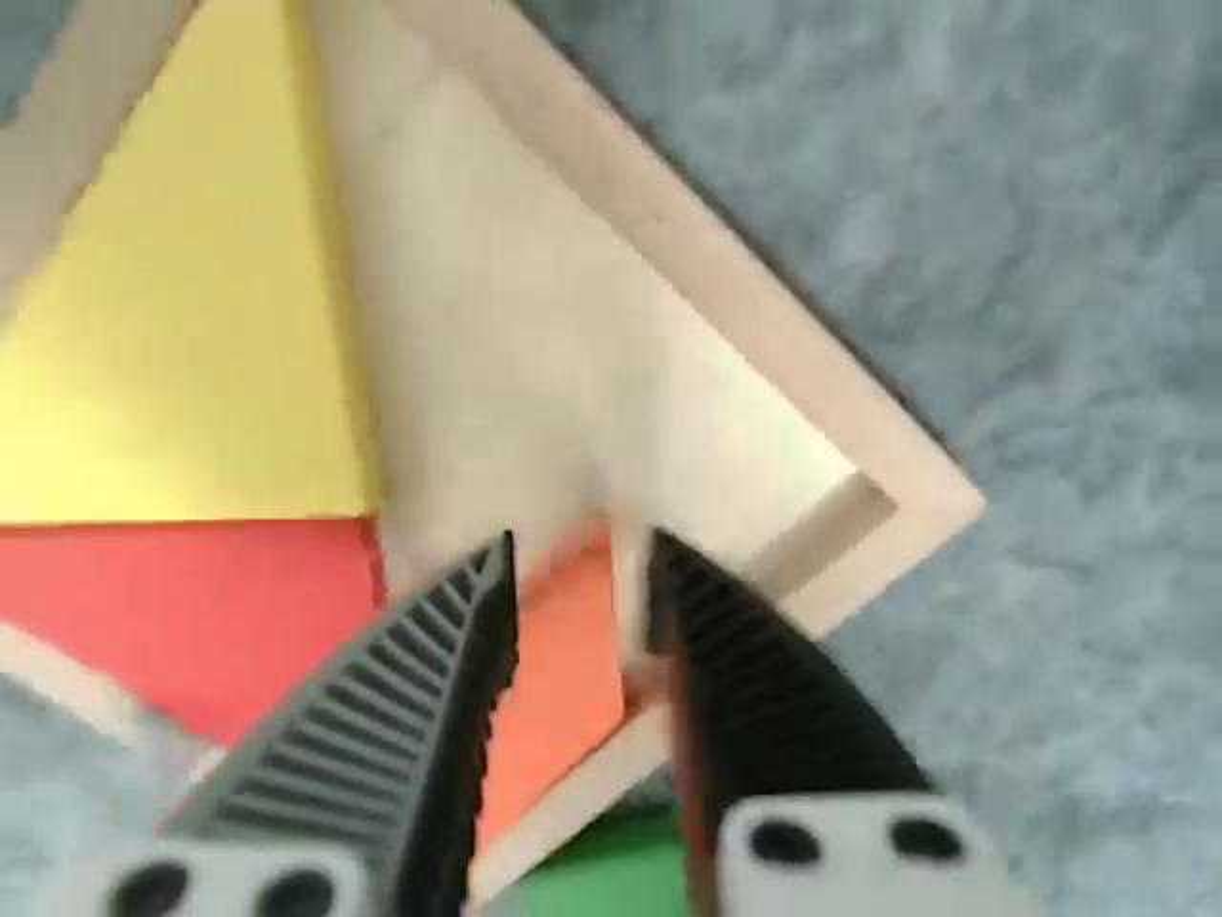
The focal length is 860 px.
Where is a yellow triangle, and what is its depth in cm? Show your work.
Location: (180, 383)
Opposite edges: (176, 47), (188, 519)
Span in the image = sqrt((188 - 176)^2 + (519 - 47)^2) = 472 px
Actual span: about 6.3 cm
Depth = focal length * actual span / span in the image = 860 * 6.3 / 472 = 11.5 cm
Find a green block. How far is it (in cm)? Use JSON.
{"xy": [621, 868], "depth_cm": 15.7}
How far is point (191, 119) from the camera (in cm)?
10.3
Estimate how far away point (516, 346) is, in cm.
12.3
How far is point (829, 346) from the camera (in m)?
0.118
